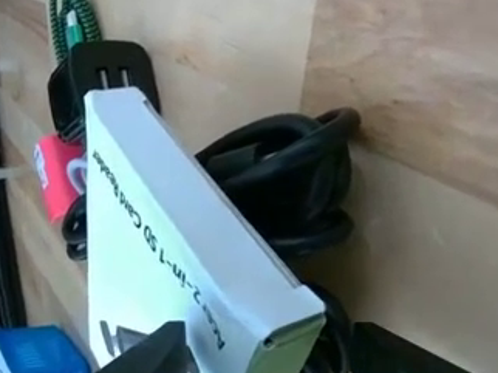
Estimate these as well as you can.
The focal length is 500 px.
Dragging the mouse pointer from the pink plug-in charger to the package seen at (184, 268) in this image, which way would it move, right or left? Answer in JSON. -> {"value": "right"}
From the camera's view, is it untrue that the package is not to the left of the pink plug-in charger? Answer in JSON. -> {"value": "no"}
With equal real widths, which would appear narrower in the image: the pink plug-in charger or the package? Answer in JSON. -> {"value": "the pink plug-in charger"}
If a horizontal line swept down the image from its top edge, which would it touch first, the package or the pink plug-in charger? Answer in JSON. -> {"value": "the pink plug-in charger"}
